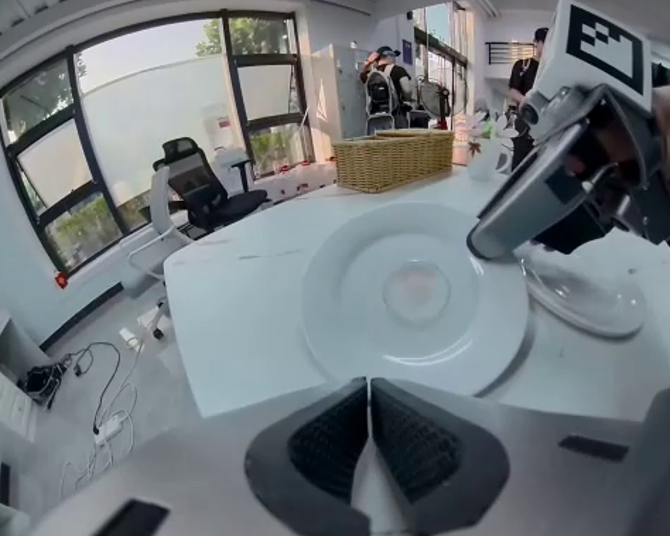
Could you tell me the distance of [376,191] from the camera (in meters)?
0.373

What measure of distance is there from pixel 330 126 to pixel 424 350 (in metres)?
3.034

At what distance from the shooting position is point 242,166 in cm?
175.9

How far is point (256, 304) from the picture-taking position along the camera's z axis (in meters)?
0.184

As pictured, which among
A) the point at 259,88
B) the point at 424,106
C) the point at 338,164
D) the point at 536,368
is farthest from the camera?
the point at 424,106

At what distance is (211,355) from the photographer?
5.74 inches

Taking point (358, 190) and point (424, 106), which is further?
point (424, 106)

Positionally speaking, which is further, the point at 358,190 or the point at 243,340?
the point at 358,190

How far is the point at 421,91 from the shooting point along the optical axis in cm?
309.4

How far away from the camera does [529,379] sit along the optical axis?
3.39 inches

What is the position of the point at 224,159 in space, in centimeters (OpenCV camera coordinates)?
(-111.4, -106.4, 189.6)

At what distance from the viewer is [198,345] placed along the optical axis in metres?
0.155

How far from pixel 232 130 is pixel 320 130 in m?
1.242

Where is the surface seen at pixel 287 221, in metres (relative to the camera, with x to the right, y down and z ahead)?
(-0.073, -0.071, 0.322)

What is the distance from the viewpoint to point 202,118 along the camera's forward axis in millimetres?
1682

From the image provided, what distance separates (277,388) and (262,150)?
10.452 ft

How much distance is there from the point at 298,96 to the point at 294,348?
3504 mm
